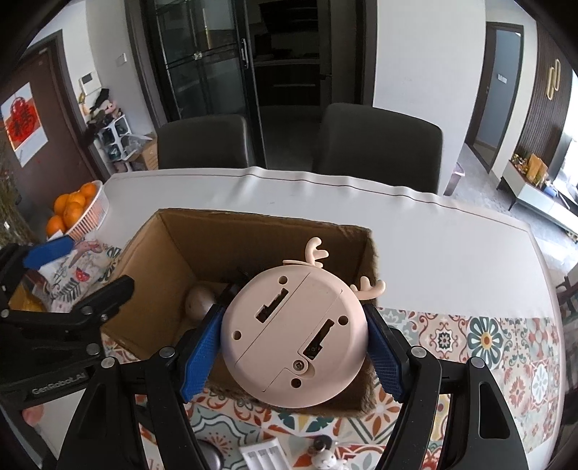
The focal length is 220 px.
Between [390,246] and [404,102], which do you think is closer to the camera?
[390,246]

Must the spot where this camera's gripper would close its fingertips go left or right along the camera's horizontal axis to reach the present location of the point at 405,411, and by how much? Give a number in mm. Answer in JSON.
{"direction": "right", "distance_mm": 33}

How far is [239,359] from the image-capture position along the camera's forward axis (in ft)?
0.286

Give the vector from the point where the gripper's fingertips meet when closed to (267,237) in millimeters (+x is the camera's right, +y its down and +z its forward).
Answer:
(-25, -48, 83)

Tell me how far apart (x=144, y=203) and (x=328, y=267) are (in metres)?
0.524

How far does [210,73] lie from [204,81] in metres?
0.088

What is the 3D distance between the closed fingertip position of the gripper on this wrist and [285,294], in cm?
3.0

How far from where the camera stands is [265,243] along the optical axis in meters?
0.220

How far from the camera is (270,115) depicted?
2660mm

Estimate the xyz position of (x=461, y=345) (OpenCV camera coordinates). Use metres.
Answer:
(0.255, 0.145, 0.239)

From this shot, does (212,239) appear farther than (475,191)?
No

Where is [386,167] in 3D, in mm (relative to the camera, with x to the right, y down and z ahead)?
(276, -240, 581)

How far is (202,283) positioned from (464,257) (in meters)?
0.469

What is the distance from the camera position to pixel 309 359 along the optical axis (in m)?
0.084

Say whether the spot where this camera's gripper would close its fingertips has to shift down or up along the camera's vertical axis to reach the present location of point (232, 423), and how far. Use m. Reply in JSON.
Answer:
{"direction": "down", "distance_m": 0.182}

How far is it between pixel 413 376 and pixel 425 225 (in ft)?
1.316

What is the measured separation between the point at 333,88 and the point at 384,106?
386mm

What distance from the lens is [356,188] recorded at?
0.457m

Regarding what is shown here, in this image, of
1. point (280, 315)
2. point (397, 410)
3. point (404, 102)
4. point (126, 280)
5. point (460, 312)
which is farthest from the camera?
point (404, 102)

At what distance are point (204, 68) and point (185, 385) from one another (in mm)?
1695

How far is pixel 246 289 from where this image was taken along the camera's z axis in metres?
0.105

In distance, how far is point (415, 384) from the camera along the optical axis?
0.184 ft

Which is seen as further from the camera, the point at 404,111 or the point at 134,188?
the point at 404,111

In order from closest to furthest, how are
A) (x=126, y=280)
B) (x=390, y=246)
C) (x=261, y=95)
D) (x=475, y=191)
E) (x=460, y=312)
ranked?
(x=126, y=280)
(x=460, y=312)
(x=390, y=246)
(x=475, y=191)
(x=261, y=95)

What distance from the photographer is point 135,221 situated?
452 millimetres

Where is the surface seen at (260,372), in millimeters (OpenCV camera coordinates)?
(-14, 52, 83)

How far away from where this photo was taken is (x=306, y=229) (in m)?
0.195
